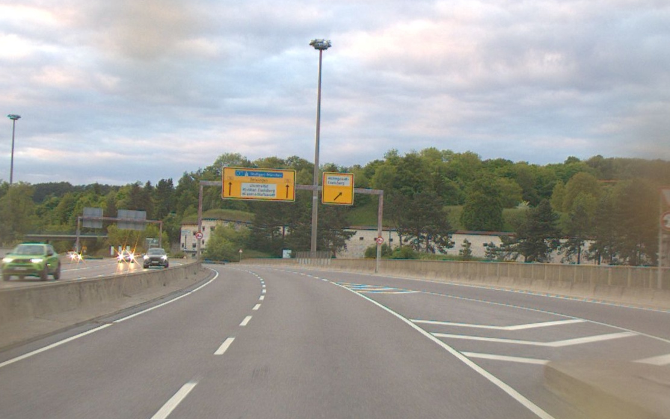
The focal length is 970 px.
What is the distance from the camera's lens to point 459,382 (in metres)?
11.7

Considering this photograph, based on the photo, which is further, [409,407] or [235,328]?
[235,328]

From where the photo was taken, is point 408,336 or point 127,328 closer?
point 408,336

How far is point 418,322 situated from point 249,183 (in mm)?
55722

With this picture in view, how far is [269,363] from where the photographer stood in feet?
45.1

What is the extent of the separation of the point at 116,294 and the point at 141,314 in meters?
4.00

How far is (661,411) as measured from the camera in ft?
25.5

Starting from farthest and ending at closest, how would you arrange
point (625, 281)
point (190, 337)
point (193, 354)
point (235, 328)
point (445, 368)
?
point (625, 281) > point (235, 328) > point (190, 337) > point (193, 354) > point (445, 368)

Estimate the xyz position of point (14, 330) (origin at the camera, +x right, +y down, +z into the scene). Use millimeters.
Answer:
(-5705, 2042, 17325)

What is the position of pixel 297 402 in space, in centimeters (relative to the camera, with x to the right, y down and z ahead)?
(-41, 197, 1033)

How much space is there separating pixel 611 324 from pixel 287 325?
731 centimetres

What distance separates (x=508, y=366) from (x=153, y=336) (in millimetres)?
7269

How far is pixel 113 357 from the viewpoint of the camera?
47.5 feet

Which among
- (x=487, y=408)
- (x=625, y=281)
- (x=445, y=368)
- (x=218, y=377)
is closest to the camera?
(x=487, y=408)

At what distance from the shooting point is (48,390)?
11045 mm

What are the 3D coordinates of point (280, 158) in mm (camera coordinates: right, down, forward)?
(-4306, -3825, 77432)

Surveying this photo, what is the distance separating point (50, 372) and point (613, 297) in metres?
25.0

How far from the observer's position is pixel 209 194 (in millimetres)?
76854

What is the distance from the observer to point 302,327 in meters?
20.6

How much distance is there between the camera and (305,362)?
1397 centimetres

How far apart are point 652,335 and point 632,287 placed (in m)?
14.5

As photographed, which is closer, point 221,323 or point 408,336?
point 408,336

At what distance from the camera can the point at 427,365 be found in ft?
44.7
